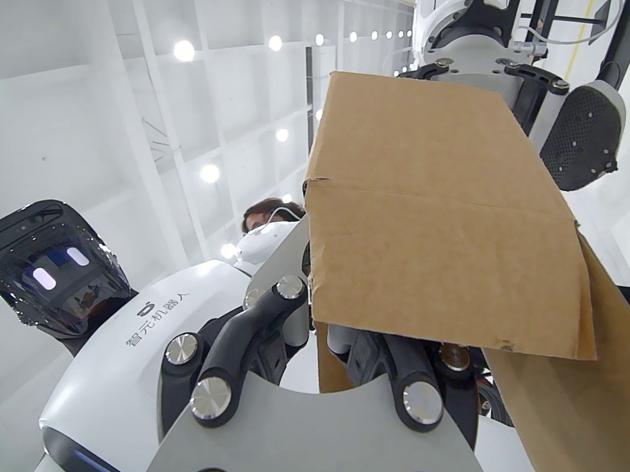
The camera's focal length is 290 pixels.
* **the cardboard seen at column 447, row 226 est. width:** 3 in
